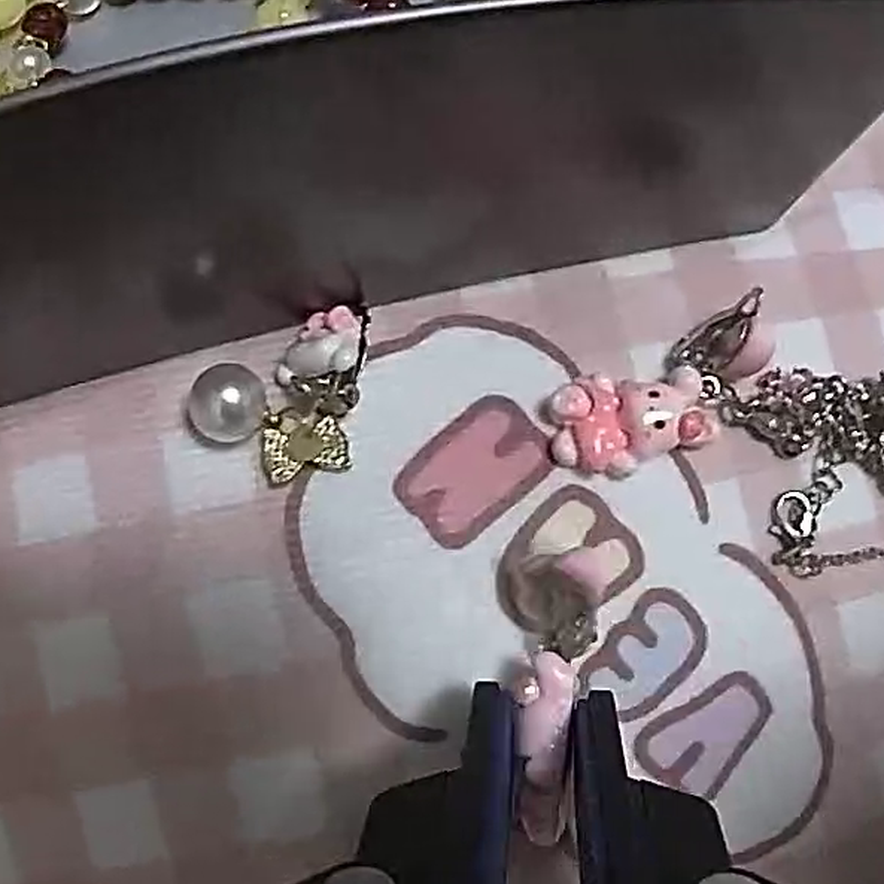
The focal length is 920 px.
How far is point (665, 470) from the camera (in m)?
0.140
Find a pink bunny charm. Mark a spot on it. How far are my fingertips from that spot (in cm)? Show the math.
Where the fingertips would meet: at (538, 725), depth ≈ 13.1 cm
Pink bunny charm: at (608, 427), depth ≈ 13.5 cm
Ahead = object depth − fingertip depth = 13.5 − 13.1 = 0.4 cm
Right of the fingertips ≈ 1.0 cm
Down from the fingertips ≈ -4.4 cm
Distance = √(ahead² + right² + down²) = √(0.4² + 1.0² + (-4.4)²) = 4.5 cm
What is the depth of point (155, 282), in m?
0.101
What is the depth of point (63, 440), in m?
0.121
